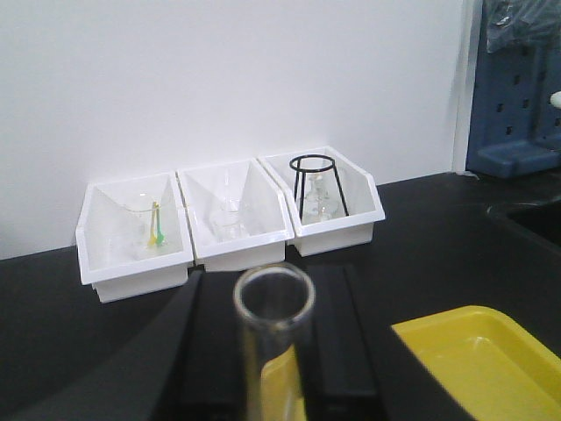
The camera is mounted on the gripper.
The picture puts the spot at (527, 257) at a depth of 68.6 centimeters.
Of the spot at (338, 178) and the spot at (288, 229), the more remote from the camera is the spot at (338, 178).
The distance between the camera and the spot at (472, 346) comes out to 52.3 centimeters.
